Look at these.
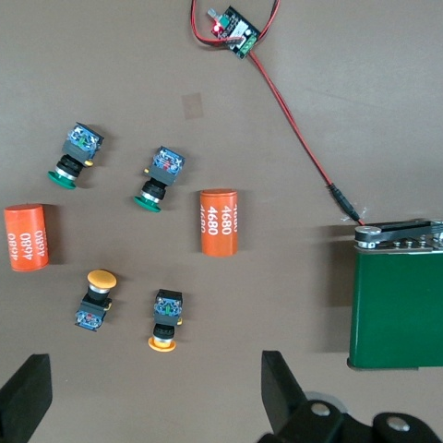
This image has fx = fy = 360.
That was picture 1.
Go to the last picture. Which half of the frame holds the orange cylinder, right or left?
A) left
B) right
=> A
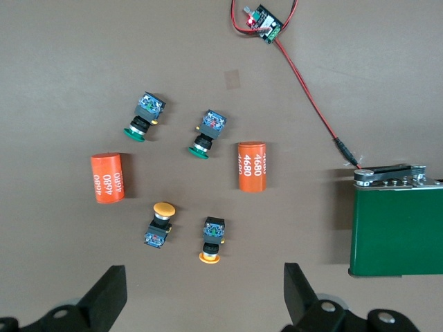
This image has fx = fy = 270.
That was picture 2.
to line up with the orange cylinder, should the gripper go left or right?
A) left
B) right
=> A
